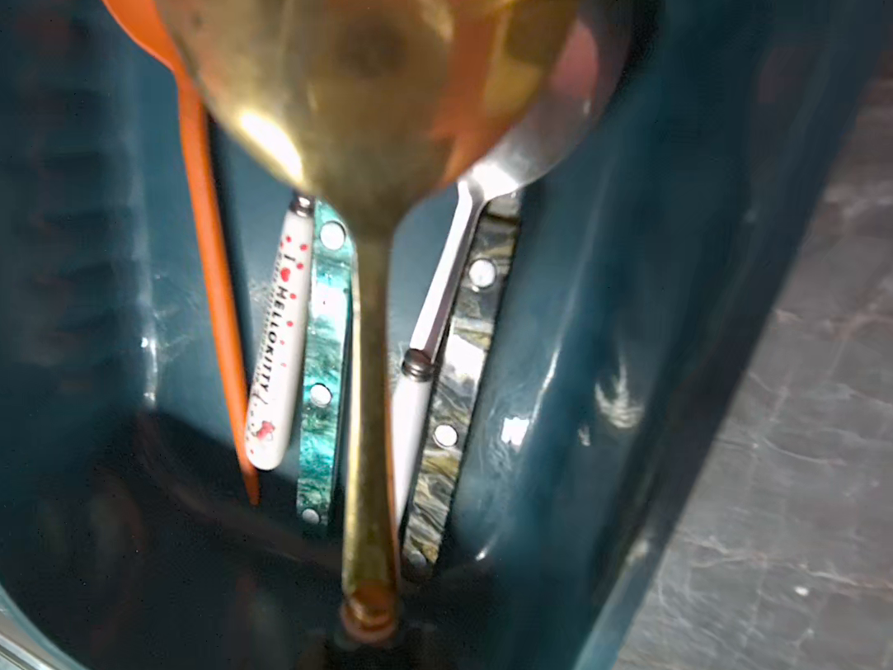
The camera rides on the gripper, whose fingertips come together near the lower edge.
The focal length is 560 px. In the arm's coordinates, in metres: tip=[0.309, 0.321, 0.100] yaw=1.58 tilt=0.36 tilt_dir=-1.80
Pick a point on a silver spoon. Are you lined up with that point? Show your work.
Silver spoon: pixel (571, 104)
Spot straight below the gripper: (459, 455)
Gap right in the image: about 0.019 m
Gap up in the image: about 0.084 m
Image right, in the arm's axes = (cos(yaw), sin(yaw)) = (cos(1.58), sin(1.58)) = (-0.009, 1.000)
Image up, in the arm's axes = (-sin(yaw), cos(yaw)) = (-1.000, -0.009)
Move = gap right * image right + gap up * image up = 0.019 * (-0.009, 1.000) + 0.084 * (-1.000, -0.009) = (-0.084, 0.018) m
New position = tip + move = (0.309, 0.321) + (-0.084, 0.018) = (0.225, 0.339) m
Distance to move = sqrt((-0.084)^2 + 0.018^2) = 0.086 m
Lined up (within 0.02 m)? 0.086 >= 0.02, so no
